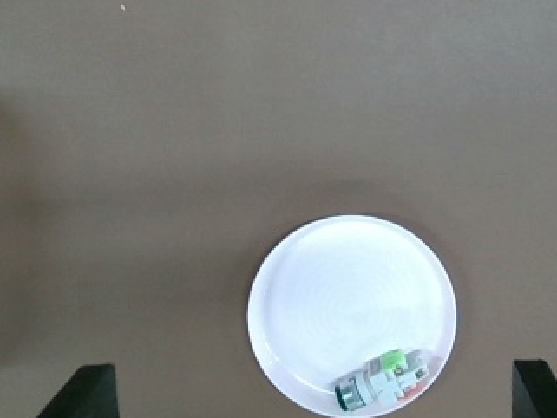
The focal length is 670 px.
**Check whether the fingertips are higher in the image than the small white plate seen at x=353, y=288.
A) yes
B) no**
B

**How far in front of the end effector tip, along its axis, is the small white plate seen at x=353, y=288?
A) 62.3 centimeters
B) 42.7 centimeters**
B

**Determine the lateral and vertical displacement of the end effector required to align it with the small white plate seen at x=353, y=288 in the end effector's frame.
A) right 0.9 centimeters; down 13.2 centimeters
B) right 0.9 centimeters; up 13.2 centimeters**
A

